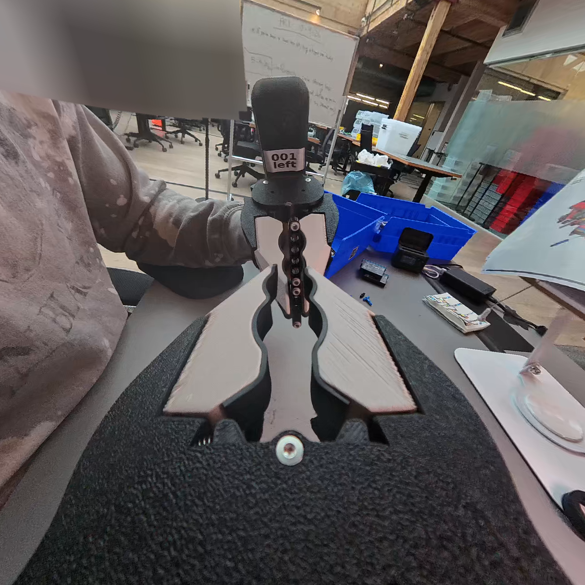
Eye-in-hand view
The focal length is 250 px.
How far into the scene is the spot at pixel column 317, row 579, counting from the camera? Approximately 1.4 inches
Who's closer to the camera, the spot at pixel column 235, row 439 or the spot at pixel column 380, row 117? The spot at pixel column 235, row 439
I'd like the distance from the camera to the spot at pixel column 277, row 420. Approximately 10.1 inches
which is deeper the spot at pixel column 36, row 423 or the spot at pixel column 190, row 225 The spot at pixel column 190, row 225
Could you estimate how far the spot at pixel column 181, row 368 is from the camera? Approximately 2.9 inches
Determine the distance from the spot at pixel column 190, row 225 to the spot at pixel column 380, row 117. Approximately 222.2 inches
